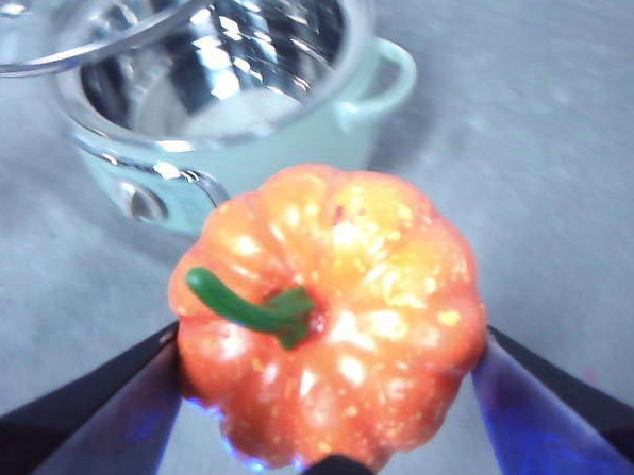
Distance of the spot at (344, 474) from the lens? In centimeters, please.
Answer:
6.3
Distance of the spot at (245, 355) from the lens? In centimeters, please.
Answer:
9.8
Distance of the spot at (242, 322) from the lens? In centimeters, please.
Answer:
9.2
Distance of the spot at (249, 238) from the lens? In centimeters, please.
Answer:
10.5
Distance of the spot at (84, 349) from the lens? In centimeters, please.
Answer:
38.5
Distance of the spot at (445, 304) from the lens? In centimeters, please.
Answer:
9.7
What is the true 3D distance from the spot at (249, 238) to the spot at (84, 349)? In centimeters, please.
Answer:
33.8
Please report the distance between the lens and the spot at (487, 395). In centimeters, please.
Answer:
10.6
